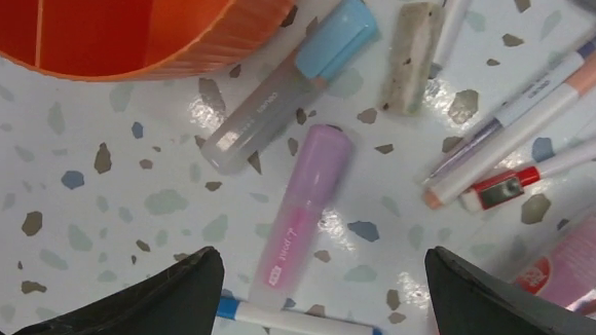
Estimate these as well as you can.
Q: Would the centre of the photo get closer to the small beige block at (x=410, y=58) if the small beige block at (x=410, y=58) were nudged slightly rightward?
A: no
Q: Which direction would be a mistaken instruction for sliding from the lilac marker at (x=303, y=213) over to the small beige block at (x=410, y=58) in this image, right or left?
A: left
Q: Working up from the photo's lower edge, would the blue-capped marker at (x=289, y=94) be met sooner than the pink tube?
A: no
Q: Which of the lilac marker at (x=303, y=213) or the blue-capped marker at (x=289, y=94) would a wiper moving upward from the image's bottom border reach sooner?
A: the lilac marker
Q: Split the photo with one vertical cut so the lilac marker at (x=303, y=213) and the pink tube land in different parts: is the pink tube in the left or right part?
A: right
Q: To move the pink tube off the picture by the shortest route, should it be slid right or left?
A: right
